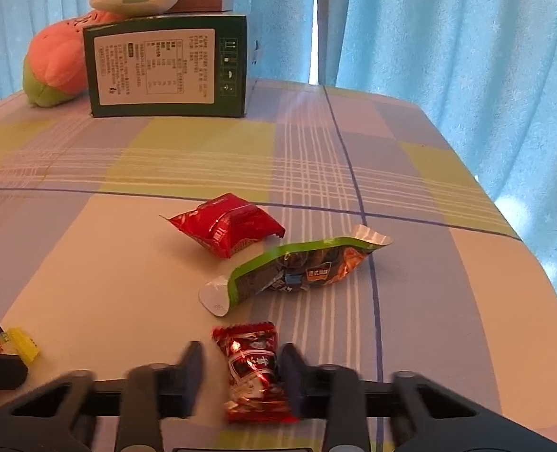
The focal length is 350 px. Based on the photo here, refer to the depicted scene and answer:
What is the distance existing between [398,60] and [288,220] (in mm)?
528

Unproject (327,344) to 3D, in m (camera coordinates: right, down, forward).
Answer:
(0.027, 0.062, 0.180)

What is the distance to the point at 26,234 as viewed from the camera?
224mm

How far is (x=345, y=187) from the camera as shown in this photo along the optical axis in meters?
0.31

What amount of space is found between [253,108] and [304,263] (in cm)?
32.1

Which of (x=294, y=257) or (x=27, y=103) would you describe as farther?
(x=27, y=103)

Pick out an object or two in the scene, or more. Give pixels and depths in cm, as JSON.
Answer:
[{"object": "red packet", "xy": [225, 228], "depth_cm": 20.4}]

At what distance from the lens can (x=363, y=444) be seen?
0.189 ft

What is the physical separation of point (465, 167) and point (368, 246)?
26.2cm

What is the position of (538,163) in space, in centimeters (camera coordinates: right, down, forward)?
(55.3, -15.0, 59.9)

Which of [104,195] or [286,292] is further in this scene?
[104,195]

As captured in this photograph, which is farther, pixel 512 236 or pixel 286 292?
pixel 512 236

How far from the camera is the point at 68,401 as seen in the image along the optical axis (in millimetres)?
64

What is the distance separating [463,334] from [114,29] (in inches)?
18.07

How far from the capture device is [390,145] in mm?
399

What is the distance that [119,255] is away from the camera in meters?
0.22

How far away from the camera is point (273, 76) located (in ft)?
2.10

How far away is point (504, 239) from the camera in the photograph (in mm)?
278
